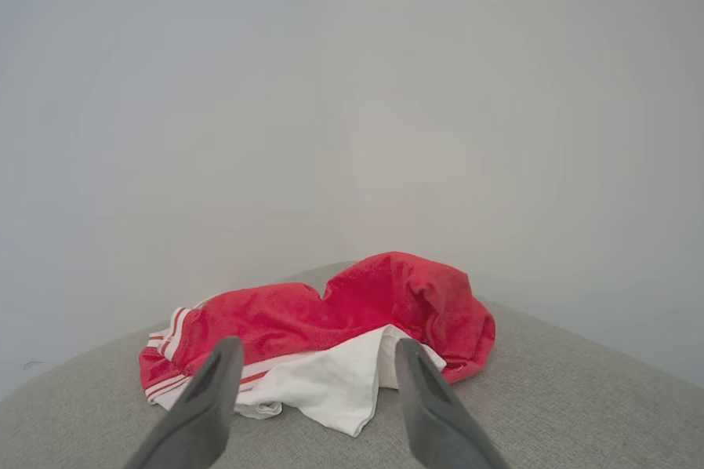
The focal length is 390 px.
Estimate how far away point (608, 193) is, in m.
0.394
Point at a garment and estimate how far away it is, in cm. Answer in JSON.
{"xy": [442, 316], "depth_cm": 27.2}
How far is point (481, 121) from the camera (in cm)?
47.6
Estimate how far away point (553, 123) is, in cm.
41.5
